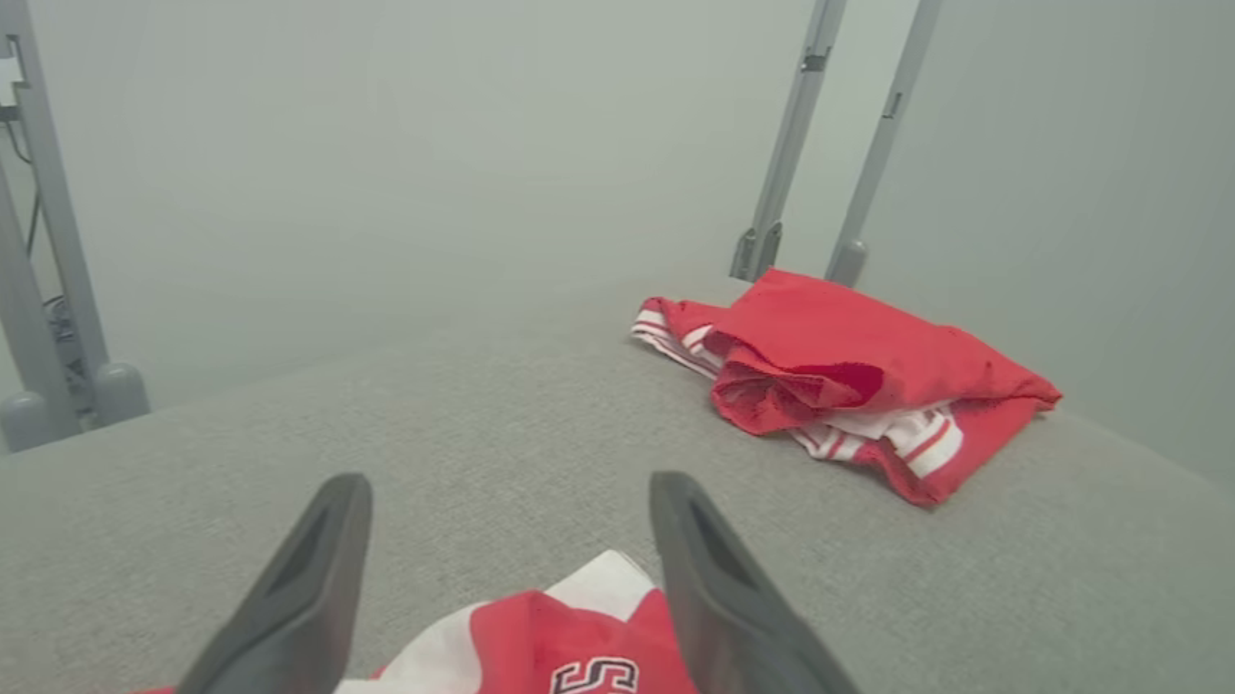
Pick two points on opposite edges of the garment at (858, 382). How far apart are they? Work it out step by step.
True size ~ 20.9 cm
Endpoints: (656, 296), (1002, 444)
Size in pixels = sqrt((1002 - 656)**2 + (444 - 296)**2) = 376 px
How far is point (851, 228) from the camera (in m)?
1.056
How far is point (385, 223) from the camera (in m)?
0.718
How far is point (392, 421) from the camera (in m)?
0.354
